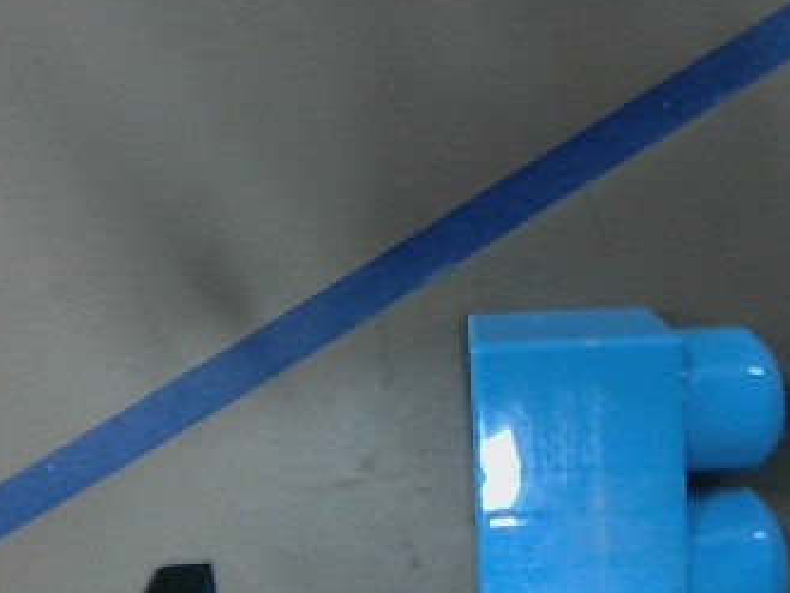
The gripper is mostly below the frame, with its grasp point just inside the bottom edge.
I'd like the distance from the camera to the block @ column 579, row 541.
~19.9 centimeters
I need to line up with the block @ column 579, row 541. How far sideways?
0.6 centimeters to the right
